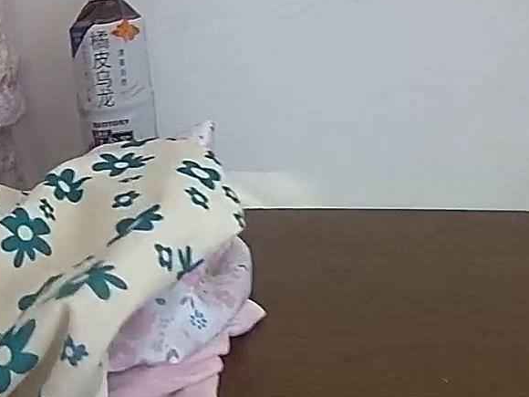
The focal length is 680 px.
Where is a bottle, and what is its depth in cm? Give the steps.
Pixel: (108, 35)
Edge pixels: (72, 62), (147, 52)
Size in the image = sqrt((147 - 72)^2 + (62 - 52)^2) = 76 px
True size ≈ 5.9 cm
Depth = focal length * true size / size in the image = 680 * 5.9 / 76 = 52.8 cm
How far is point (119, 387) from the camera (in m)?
0.304
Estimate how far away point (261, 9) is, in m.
0.524
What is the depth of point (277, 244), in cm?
50.8
